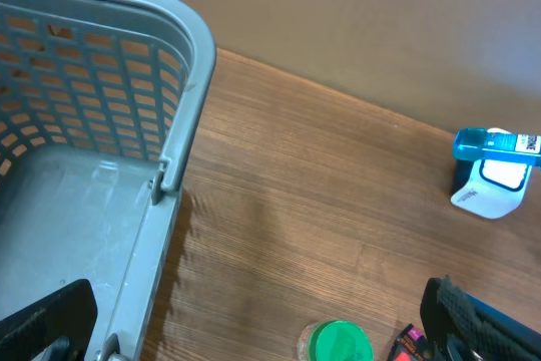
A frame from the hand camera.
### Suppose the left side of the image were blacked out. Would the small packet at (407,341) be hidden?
No

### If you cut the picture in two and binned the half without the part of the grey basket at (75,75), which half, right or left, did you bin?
Right

